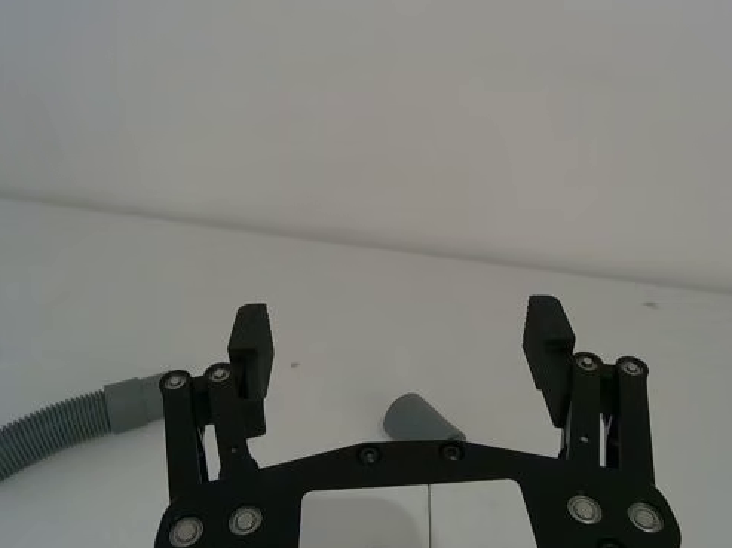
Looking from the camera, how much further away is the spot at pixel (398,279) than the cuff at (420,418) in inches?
5.0 in more distance.

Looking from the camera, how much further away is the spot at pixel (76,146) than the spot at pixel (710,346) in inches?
3.8 in more distance.

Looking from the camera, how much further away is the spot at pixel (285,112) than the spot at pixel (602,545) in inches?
12.4 in more distance.

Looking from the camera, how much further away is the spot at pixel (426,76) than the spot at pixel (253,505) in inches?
10.8 in more distance.

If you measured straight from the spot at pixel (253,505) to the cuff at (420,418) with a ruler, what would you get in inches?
7.5 in

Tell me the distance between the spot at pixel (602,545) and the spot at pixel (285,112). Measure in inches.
It comes to 14.5 in.

